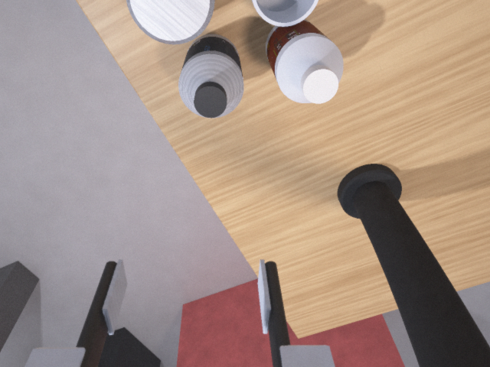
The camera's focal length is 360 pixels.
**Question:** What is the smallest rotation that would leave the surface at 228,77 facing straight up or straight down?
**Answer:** 53 degrees.

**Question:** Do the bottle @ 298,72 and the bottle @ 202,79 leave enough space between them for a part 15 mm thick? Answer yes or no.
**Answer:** Yes.

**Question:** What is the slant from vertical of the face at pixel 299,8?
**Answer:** 2 degrees.

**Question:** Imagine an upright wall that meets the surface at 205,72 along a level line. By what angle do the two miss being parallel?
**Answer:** 37 degrees.

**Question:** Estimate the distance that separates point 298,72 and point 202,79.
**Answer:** 88 mm.

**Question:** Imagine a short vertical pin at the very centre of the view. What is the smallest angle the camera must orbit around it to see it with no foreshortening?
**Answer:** 56 degrees.

